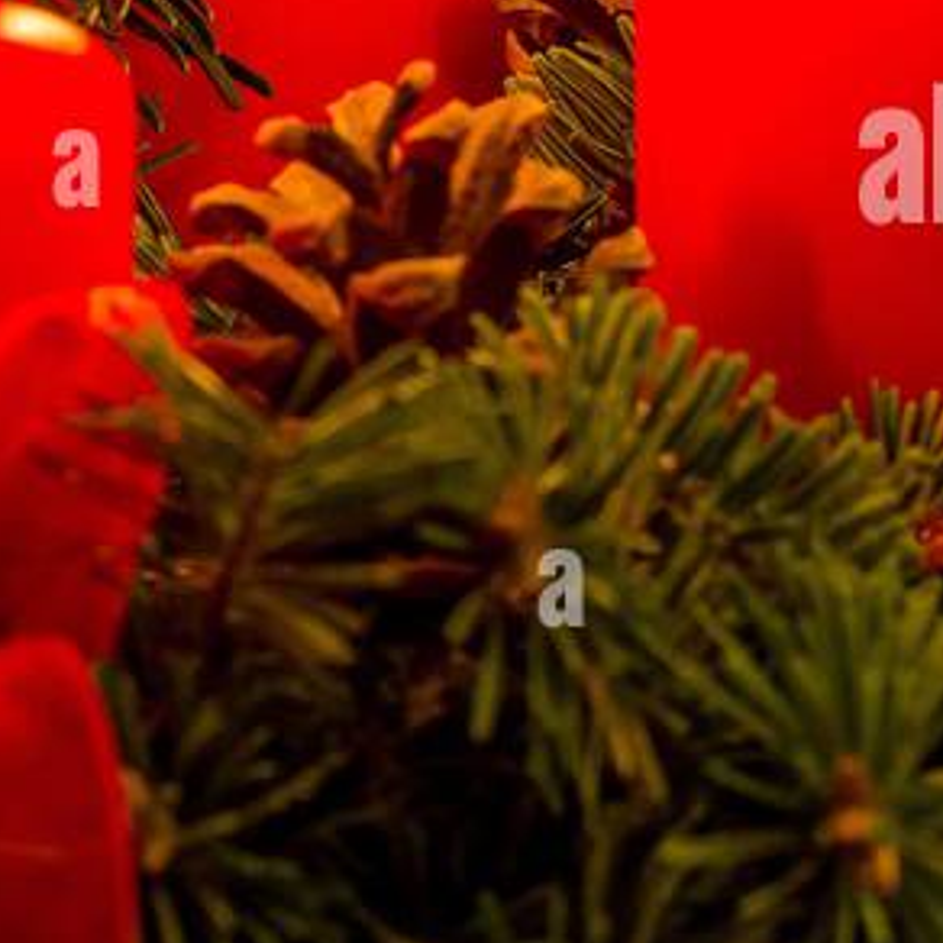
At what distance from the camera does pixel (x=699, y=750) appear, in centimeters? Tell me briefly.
Estimated at 61.3 centimetres.
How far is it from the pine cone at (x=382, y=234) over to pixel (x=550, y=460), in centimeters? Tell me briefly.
4.5 centimetres
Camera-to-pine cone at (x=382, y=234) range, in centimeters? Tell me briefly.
Around 65.8 centimetres.
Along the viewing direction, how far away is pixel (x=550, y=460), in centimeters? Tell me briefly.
Roughly 61.8 centimetres.
